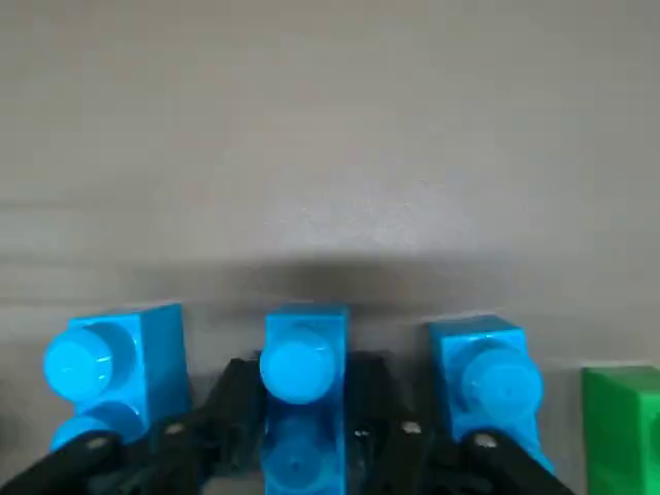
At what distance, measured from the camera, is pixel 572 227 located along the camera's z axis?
183 mm

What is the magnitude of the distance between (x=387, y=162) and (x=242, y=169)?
70 millimetres

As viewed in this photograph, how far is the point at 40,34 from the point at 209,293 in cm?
16.1

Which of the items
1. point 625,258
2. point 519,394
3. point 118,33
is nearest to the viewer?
point 519,394

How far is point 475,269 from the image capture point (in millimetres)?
186

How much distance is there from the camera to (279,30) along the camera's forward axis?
7.71 inches

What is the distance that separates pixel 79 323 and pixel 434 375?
0.151 m

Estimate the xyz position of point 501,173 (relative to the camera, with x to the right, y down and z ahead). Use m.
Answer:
(0.079, -0.037, 0.186)

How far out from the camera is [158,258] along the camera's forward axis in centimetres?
19.7

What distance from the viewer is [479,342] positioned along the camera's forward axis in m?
0.146

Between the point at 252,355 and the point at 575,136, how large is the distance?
0.184 meters

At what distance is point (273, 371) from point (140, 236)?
116 mm

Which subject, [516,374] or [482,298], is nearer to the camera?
[516,374]

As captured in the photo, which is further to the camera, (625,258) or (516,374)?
(625,258)

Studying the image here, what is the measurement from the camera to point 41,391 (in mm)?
199

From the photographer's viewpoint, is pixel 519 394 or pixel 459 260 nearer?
pixel 519 394

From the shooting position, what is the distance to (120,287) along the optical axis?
0.649 ft

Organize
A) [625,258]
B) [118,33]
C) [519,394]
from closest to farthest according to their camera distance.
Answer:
1. [519,394]
2. [625,258]
3. [118,33]

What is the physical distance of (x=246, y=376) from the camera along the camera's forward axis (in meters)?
0.129

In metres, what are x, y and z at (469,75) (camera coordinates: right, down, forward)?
(0.065, -0.084, 0.189)

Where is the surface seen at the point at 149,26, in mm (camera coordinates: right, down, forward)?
(-93, -115, 201)

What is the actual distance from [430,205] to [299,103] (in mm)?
80

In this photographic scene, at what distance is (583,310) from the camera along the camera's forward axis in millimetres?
182
